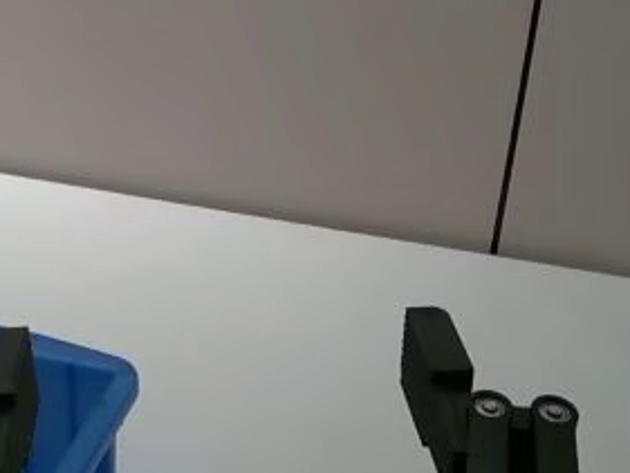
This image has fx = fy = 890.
| measured depth of the spot at 323,124 | 22.4 inches |
| measured depth of the spot at 321,126 | 22.5 inches |
| measured depth of the spot at 404,205 | 23.1 inches |
